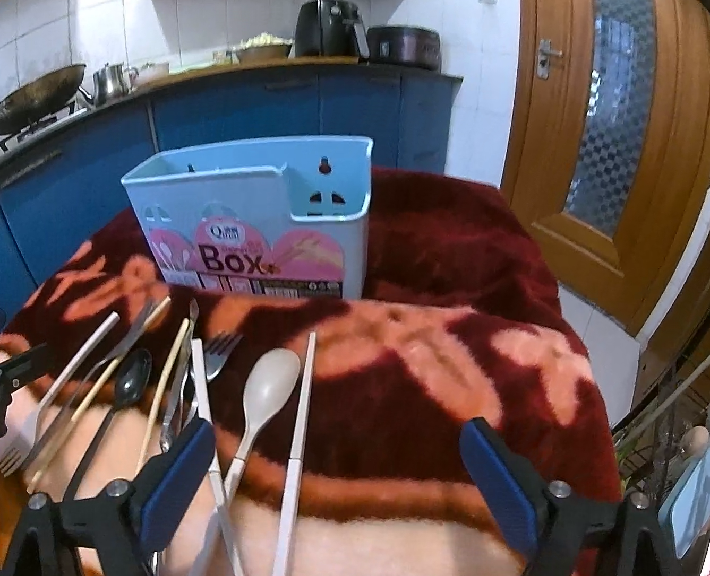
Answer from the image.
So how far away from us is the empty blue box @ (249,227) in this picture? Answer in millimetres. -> Roughly 209 mm
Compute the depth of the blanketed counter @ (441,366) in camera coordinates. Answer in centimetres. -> Roughly 19.2 cm
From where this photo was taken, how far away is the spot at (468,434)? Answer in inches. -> Roughly 3.7 in
